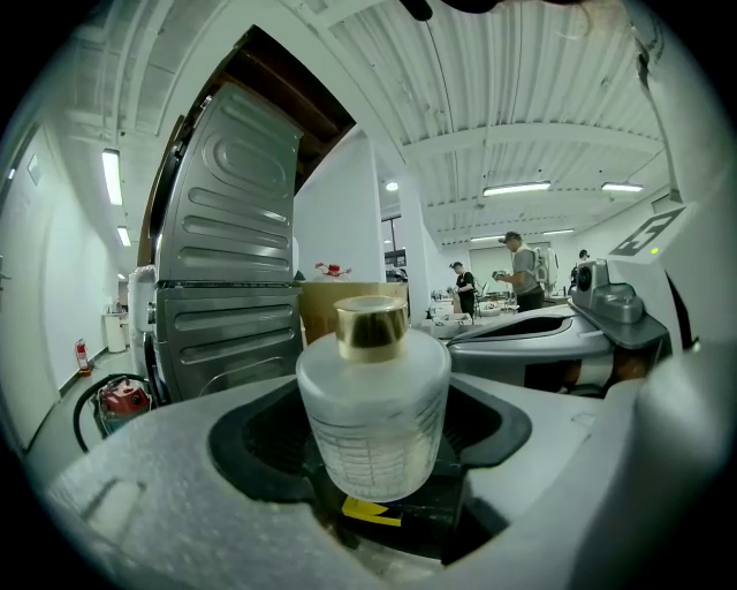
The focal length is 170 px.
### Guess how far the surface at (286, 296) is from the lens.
approx. 643 millimetres

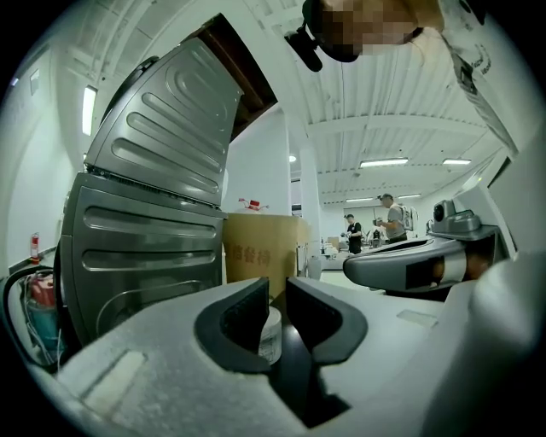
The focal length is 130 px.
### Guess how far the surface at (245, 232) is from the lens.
approx. 704 millimetres

